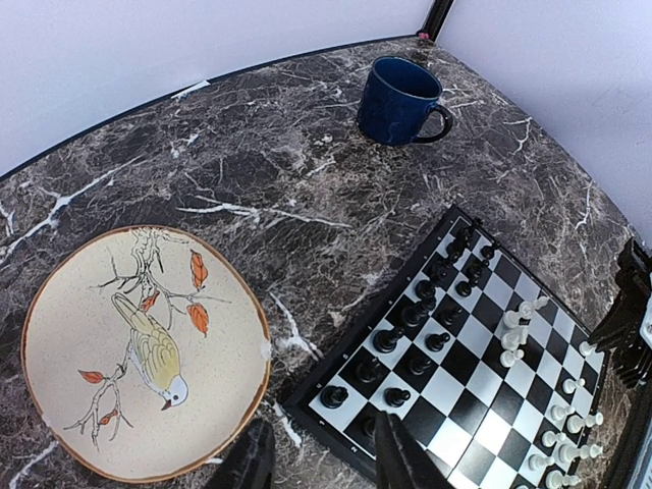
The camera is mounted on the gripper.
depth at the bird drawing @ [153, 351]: 24 cm
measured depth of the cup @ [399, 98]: 36 cm
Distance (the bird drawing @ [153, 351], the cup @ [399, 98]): 35 cm
